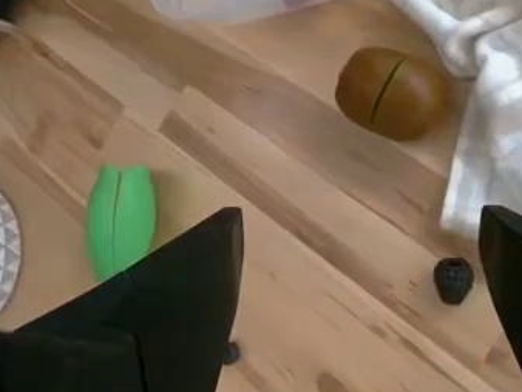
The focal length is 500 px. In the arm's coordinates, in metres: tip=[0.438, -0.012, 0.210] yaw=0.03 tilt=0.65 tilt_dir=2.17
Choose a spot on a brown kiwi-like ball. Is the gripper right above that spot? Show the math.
Brown kiwi-like ball: at (391, 91)
Going straight down, the gripper lands at: (471, 229)
Error right in the picture ≈ -0.037 m
Error up in the picture ≈ 0.078 m
Picture right, in the arm's axes = (cos(yaw), sin(yaw)) = (cos(0.03), sin(0.03)) = (1.000, 0.030)
Picture up, in the arm's axes = (-sin(yaw), cos(yaw)) = (-0.030, 1.000)
Move = error right × picture right + error up × picture up = -0.037 × (1.000, 0.030) + 0.078 × (-0.030, 1.000) = (-0.039, 0.077) m
New position = tip + move = (0.438, -0.012) + (-0.039, 0.077) = (0.399, 0.065) m
Length of the move = √((-0.039)² + 0.077²) = 0.086 m
Lined up (within 0.02 m)? 0.086 ≥ 0.02, so no
